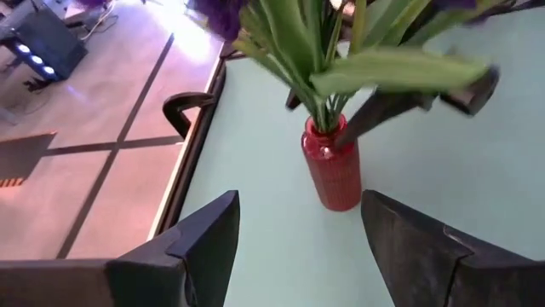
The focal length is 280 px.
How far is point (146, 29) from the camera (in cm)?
288.8
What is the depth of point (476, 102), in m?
0.169
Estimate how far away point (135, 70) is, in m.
2.468
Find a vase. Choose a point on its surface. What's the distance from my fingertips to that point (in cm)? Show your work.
Where the fingertips would meet: at (300, 204), depth ≈ 11.0 cm
Vase: at (335, 166), depth ≈ 25.1 cm
Forward = object depth − fingertip depth = 25.1 − 11.0 = 14.1 cm
Right of the fingertips ≈ 4.4 cm
Down from the fingertips ≈ -0.9 cm
Straight-line distance = √(forward² + right² + down²) = √(14.1² + 4.4² + (-0.9)²) = 14.8 cm
